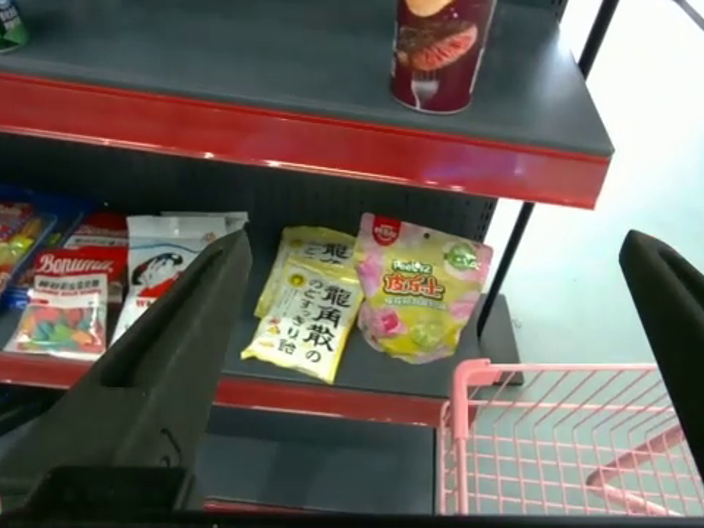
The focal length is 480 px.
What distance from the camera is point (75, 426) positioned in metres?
0.075

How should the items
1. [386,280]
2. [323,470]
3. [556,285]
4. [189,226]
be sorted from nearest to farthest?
[386,280] → [189,226] → [323,470] → [556,285]

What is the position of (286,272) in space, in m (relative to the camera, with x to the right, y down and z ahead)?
(-0.098, 0.014, 0.757)

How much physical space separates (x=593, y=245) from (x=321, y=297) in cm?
131.1

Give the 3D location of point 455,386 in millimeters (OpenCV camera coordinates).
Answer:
(96, 114, 442)

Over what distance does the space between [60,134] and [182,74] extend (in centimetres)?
9.7

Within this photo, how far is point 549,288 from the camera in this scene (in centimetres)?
155.6

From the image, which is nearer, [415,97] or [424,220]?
[415,97]

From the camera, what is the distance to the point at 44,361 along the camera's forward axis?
684 mm

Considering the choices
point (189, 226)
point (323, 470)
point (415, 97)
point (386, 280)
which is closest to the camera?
point (415, 97)

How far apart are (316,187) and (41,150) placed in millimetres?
430

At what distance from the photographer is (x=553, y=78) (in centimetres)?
42.3

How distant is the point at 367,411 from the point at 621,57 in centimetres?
276.2

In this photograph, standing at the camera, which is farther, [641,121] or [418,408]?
[641,121]

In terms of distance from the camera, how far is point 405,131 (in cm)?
35.8

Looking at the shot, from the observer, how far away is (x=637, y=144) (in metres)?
2.111

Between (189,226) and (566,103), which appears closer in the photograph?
(566,103)

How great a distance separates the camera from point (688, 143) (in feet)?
6.978

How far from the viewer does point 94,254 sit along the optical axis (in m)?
0.751

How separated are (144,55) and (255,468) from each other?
0.802m

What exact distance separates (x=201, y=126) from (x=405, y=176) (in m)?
0.154

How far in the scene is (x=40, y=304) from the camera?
712mm

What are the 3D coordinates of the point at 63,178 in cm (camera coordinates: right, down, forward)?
(-46.7, -14.0, 83.9)
